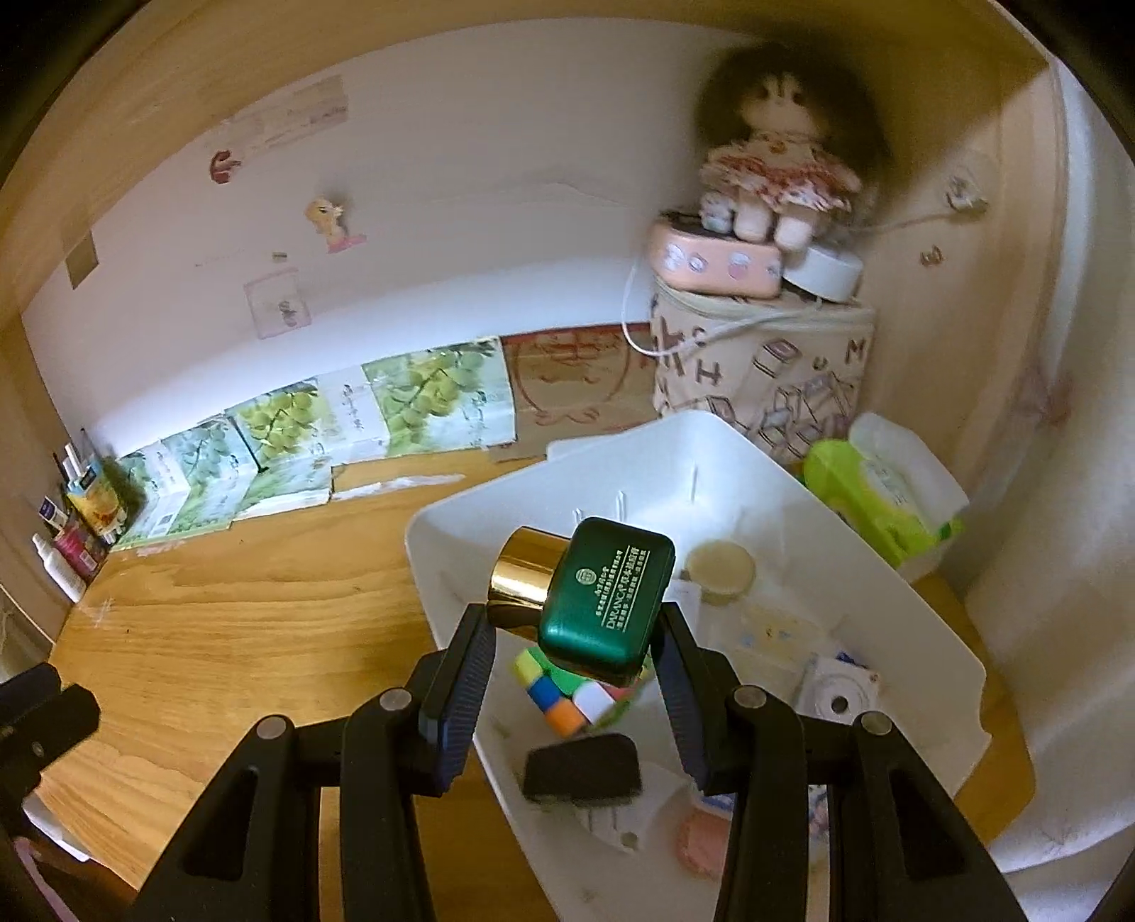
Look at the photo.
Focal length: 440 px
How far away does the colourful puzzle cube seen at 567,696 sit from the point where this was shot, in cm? 21.2
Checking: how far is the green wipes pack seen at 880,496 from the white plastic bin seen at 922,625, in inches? 4.8
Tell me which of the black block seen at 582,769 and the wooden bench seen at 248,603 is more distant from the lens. wooden bench
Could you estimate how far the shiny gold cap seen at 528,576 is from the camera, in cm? 10.3
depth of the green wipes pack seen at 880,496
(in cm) 27.3
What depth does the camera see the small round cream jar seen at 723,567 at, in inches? 12.1
